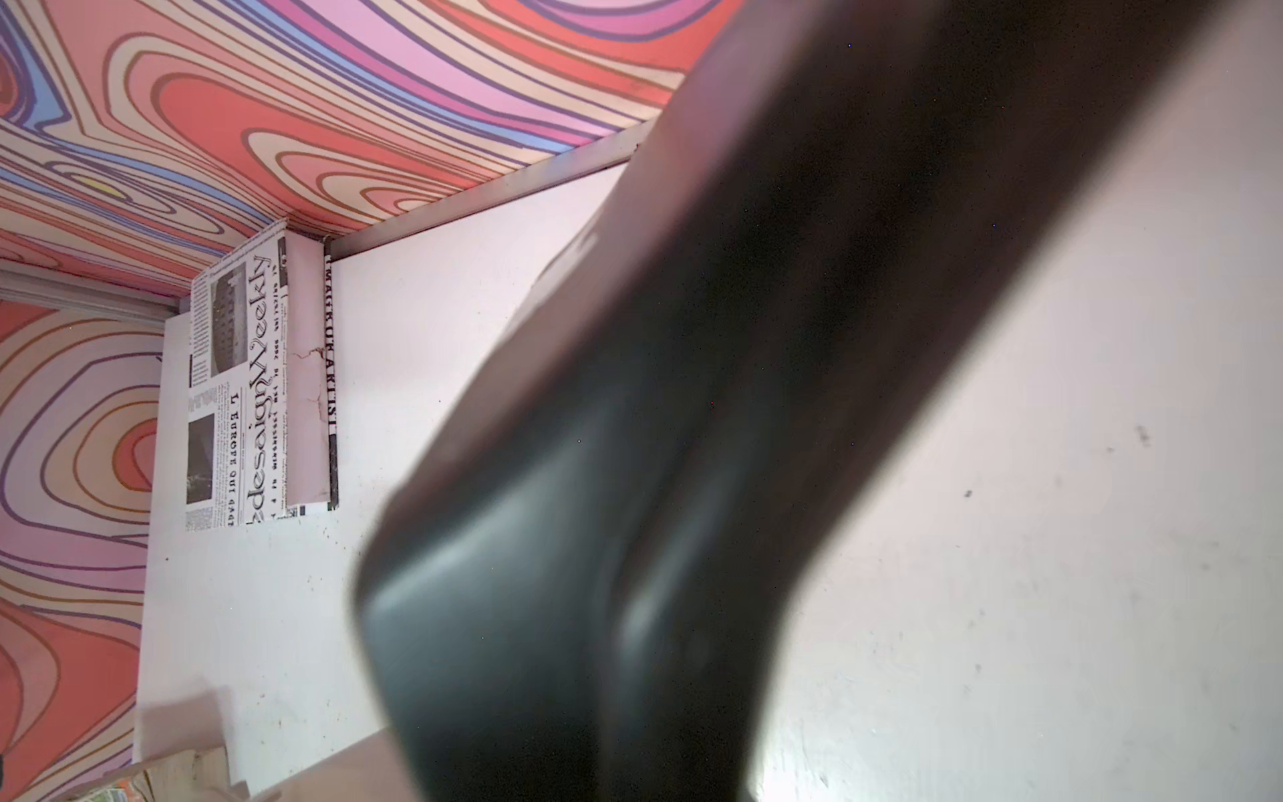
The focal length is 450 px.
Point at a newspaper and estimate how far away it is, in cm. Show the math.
Location: (242, 288)
Edge pixels: (235, 250), (238, 524)
Size in pixels = √((238 − 235)² + (524 − 250)²) = 274 px
True size ≈ 25.1 cm
Depth = focal length × true size ÷ size in pixels = 450 × 25.1 ÷ 274 = 41.2 cm
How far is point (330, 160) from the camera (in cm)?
36.3
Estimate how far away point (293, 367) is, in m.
0.40
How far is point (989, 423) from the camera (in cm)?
20.8
